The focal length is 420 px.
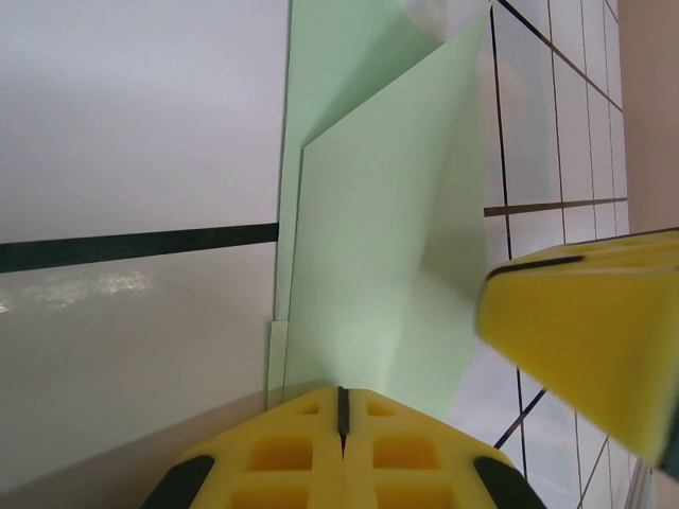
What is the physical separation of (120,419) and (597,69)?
1.484ft

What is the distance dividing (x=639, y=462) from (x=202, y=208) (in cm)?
62.2

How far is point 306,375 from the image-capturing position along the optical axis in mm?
97

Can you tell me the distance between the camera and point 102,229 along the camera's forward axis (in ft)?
0.216

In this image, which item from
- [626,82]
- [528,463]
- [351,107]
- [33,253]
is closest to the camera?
[33,253]

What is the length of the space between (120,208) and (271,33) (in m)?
0.053

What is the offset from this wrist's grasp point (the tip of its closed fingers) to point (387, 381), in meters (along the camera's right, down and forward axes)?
(0.013, 0.001, 0.027)

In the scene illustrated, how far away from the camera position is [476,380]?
16.5 cm

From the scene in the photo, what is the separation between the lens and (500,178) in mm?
190

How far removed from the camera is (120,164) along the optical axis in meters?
0.068

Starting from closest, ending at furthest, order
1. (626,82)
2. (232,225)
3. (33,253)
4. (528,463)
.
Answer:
(33,253)
(232,225)
(528,463)
(626,82)

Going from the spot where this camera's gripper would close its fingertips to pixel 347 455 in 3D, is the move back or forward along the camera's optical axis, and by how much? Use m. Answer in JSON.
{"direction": "back", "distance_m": 0.030}

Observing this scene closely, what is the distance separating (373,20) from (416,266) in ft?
0.244

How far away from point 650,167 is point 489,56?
1.527ft

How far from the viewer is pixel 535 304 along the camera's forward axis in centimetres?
8.5

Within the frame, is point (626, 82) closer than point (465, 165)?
No

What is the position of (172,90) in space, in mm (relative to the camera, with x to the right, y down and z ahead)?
(-30, -30, 75)

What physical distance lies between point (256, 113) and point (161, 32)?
0.89 inches

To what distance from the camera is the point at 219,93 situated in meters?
0.082

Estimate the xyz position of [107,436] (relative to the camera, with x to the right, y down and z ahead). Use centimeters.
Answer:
(-3.6, 2.8, 6.6)

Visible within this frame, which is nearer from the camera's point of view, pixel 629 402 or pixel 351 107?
pixel 629 402

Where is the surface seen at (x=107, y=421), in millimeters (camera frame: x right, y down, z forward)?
(-36, 26, 66)

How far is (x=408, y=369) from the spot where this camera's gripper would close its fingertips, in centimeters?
4.1

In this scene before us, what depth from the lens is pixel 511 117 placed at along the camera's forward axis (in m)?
0.204

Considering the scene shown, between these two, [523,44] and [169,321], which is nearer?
[169,321]

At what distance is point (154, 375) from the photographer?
71mm

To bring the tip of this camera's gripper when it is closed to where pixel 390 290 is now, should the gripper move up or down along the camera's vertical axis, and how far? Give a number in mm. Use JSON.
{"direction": "up", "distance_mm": 24}
